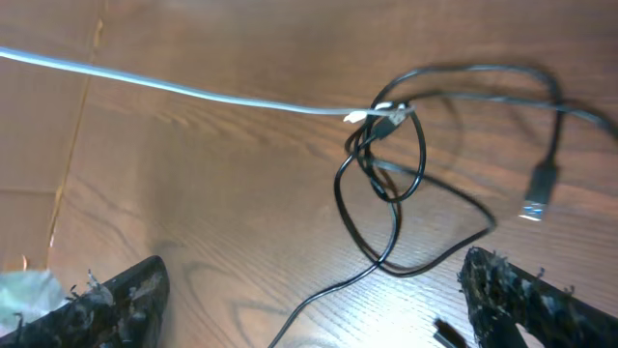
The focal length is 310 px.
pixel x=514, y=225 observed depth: 10 inches
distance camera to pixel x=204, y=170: 19 inches
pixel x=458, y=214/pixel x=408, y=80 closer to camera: pixel x=458, y=214
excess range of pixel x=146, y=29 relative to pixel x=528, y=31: 16 inches
